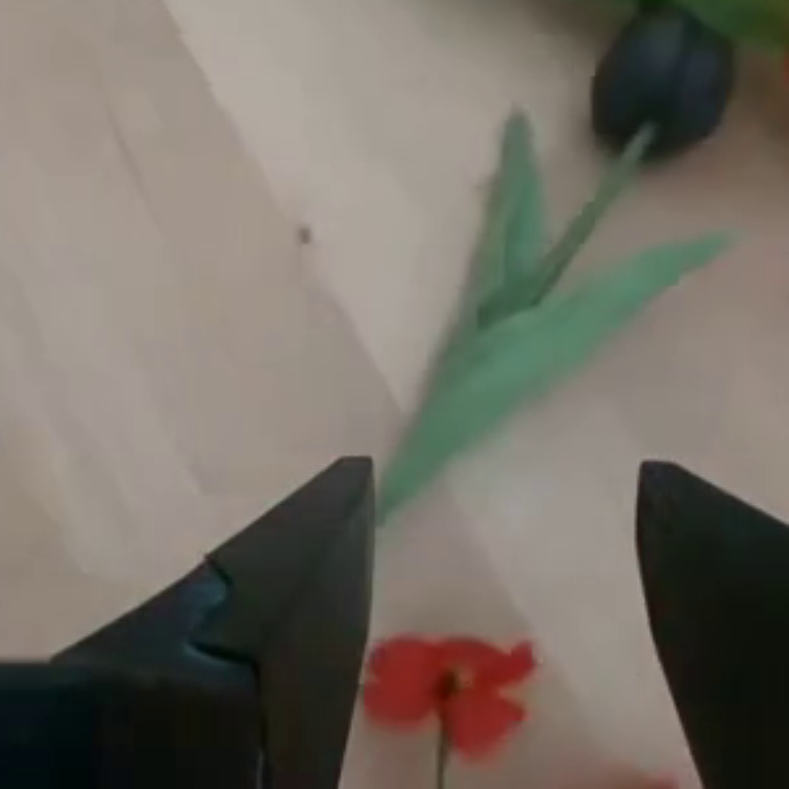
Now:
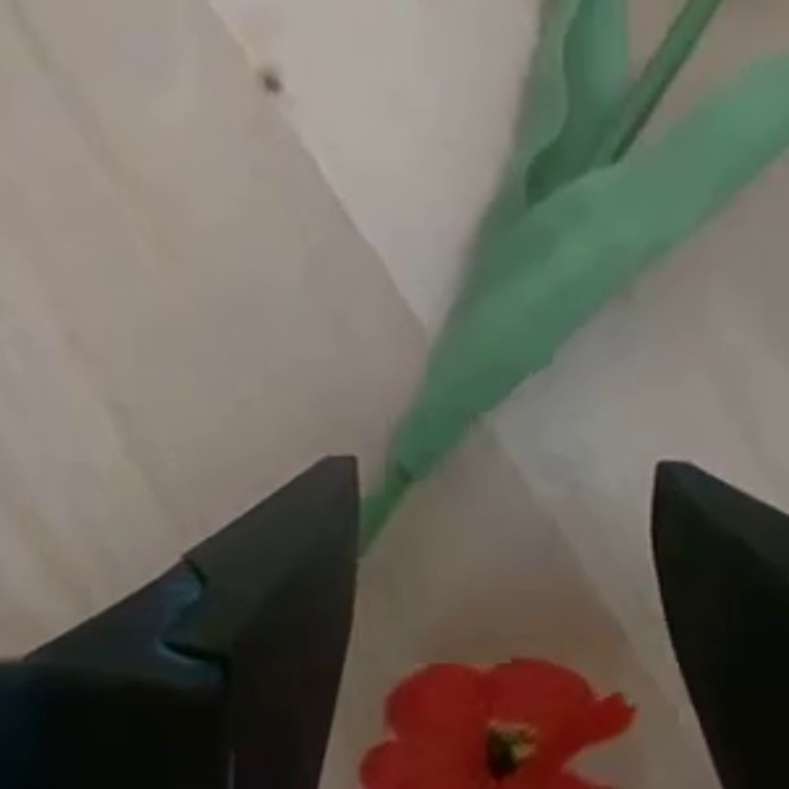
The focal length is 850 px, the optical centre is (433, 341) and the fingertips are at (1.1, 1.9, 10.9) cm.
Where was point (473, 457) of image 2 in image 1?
[431, 501]
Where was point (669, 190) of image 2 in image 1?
[570, 329]
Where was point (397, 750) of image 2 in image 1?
[377, 687]
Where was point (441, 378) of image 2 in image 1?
[414, 444]
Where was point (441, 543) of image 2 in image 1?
[409, 556]
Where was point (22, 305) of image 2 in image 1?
[119, 370]
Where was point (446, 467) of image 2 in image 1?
[414, 505]
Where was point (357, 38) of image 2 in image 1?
[364, 212]
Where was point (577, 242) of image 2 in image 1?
[511, 359]
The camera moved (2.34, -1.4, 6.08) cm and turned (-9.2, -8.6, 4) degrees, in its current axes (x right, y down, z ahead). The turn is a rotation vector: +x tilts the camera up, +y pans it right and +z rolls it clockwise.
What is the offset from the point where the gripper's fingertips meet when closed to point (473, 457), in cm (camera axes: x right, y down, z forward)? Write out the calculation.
Same point in image 1: (431, 501)
Lens distortion: small
With the camera's turn undone = (431, 501) rotated by (9.2, 8.6, -4) degrees = (565, 359)
Disparity in y = 359 - 457 = -98 px
Pixels from centre = 359 - 341 = 18 px
Depth = (focal length * move down - pixels from centre * move ahead) / disparity = (850 * (-1.4) - 18 * 6.08) / (-98) = (-1190 - 109.44) / (-98) = -1299.44 / (-98) = 13.3 cm
Right of the camera = (x - centre x) * depth / focal length = (473 - 433) * 13.3 / 850 = 0.6 cm
Down from the camera = (y - centre y) * depth / focal length = (457 - 341) * 13.3 / 850 = 1.8 cm
From the fingertips = (right, down, depth) - fingertips = (0.6, 1.8, 13.3) - (1.1, 1.9, 10.9) = (-0.5, -0.1, 2.4) cm
Between the fingers? no
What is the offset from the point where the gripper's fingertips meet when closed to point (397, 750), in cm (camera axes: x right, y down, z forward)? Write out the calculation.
Same point in image 1: (377, 687)
Lens distortion: small
With the camera's turn undone = (377, 687) rotated by (9.2, 8.6, -4) degrees = (523, 536)
Disparity in y = 536 - 750 = -214 px
Pixels from centre = 536 - 341 = 195 px
Depth = (focal length * move down - pixels from centre * move ahead) / disparity = (850 * (-1.4) - 195 * 6.08) / (-214) = (-1190 - 1185.6) / (-214) = -2375.6 / (-214) = 11.1 cm
Right of the camera = (x - centre x) * depth / focal length = (397 - 433) * 11.1 / 850 = -0.5 cm
Down from the camera = (y - centre y) * depth / focal length = (750 - 341) * 11.1 / 850 = 5.3 cm
From the fingertips = (right, down, depth) - fingertips = (-0.5, 5.3, 11.1) - (1.1, 1.9, 10.9) = (-1.6, 3.4, 0.2) cm
Between the fingers? no
